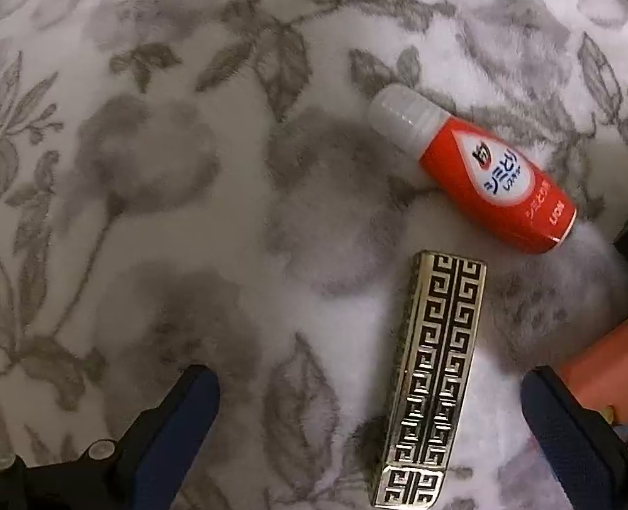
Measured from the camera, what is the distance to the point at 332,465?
112mm

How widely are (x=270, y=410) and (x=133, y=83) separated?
0.441 ft

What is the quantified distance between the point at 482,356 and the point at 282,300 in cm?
6.8

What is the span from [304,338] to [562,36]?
0.175 metres

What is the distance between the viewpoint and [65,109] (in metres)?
0.136

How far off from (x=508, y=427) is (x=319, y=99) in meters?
0.133

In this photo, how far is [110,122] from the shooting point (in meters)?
0.133

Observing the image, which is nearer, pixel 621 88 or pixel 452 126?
pixel 452 126

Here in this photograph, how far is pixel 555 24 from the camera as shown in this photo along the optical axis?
0.437ft

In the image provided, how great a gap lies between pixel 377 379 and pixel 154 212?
9.3 centimetres

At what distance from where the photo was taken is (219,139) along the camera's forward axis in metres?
0.129

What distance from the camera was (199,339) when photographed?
12.0 centimetres

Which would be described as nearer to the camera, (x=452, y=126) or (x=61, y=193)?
(x=452, y=126)

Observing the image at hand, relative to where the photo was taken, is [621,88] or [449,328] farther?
[621,88]

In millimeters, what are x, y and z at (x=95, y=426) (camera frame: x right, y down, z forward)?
(-83, 61, 117)

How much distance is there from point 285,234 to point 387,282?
0.036m

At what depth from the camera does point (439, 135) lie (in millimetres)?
109

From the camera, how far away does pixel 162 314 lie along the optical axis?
0.121 m

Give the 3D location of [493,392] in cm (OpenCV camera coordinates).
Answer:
(5.9, 4.6, 11.3)

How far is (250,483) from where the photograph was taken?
0.112m

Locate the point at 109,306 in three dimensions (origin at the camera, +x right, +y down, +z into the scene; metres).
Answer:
(-0.073, 0.018, 0.123)
